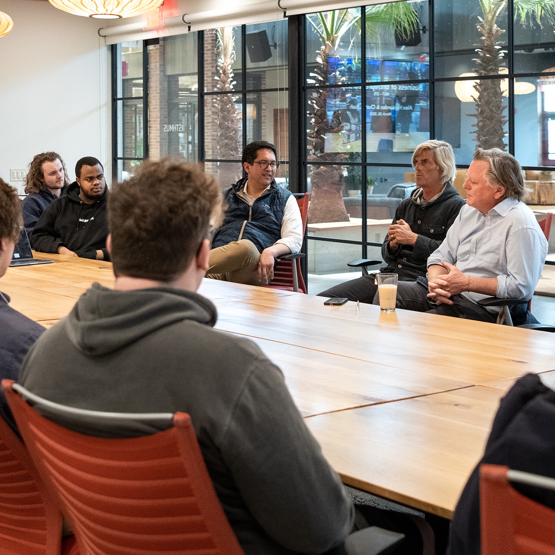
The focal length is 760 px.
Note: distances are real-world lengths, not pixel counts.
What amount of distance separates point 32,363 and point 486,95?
14.7 ft

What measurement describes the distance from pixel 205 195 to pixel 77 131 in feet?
23.6

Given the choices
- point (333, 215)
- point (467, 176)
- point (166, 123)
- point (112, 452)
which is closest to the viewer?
point (112, 452)

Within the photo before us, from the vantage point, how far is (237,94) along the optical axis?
6.84m

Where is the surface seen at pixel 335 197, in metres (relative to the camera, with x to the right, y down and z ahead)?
(0.47, -0.65, 6.21)

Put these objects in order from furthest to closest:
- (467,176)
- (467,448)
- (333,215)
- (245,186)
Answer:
1. (333,215)
2. (245,186)
3. (467,176)
4. (467,448)

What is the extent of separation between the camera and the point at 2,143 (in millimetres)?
7472

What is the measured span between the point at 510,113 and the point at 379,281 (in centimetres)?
276

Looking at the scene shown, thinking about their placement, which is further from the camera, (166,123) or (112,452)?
(166,123)

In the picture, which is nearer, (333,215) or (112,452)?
(112,452)

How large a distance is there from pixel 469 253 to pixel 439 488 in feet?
8.05

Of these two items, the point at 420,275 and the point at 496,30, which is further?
the point at 496,30

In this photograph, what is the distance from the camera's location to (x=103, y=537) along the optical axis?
1.11 meters

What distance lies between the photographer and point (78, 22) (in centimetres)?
792

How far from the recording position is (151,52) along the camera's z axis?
25.1ft

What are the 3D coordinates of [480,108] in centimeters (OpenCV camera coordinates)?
(136, -114, 517)

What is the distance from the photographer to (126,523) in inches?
41.7

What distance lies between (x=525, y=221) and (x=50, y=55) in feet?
19.4

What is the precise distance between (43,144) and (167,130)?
4.22 ft

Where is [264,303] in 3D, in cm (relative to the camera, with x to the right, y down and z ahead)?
(-5, 10, 294)

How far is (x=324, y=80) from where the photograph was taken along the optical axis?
6142 millimetres

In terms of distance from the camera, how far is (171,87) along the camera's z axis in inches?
296

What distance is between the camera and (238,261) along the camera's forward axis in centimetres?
412
